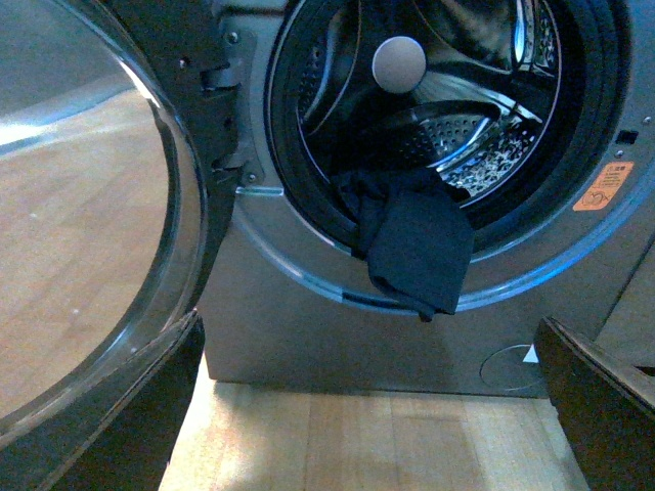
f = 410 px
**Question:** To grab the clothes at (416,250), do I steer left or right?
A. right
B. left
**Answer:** A

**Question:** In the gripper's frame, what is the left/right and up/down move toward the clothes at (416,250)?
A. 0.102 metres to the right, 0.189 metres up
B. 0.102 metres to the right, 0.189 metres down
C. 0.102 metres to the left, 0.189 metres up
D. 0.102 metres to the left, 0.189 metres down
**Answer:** B

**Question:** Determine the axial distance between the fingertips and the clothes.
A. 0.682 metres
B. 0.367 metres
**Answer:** B

